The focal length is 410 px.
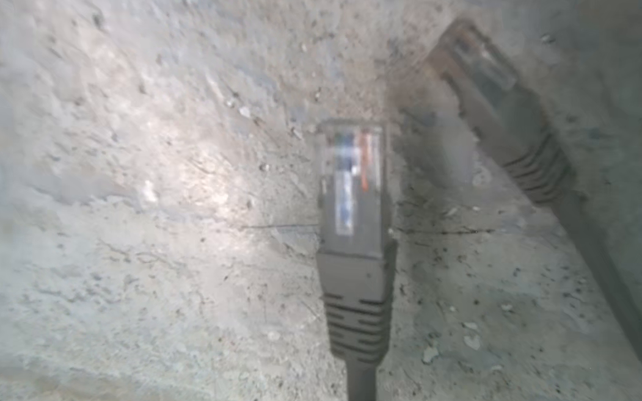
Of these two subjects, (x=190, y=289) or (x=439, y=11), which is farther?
(x=190, y=289)

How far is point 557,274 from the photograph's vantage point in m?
0.108

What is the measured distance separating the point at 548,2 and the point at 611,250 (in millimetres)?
64

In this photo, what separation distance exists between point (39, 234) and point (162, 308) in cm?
3.5

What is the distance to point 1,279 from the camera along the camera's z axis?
117 mm

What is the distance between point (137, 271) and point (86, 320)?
2.1cm

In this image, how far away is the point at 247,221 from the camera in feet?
0.356

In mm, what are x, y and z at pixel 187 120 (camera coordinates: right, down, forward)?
(-31, -18, 101)

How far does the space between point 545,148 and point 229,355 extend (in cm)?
10.0

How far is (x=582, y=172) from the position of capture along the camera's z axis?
0.326ft

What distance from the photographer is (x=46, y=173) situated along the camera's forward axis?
0.353 ft

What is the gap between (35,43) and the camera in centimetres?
9.8

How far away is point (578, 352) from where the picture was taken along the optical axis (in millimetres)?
116

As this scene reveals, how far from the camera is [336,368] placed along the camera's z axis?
0.121 m

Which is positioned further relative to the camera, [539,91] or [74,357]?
[74,357]

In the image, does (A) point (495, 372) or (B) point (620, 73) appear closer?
(B) point (620, 73)

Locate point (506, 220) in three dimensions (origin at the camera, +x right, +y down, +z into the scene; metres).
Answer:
(0.049, 0.005, 0.104)
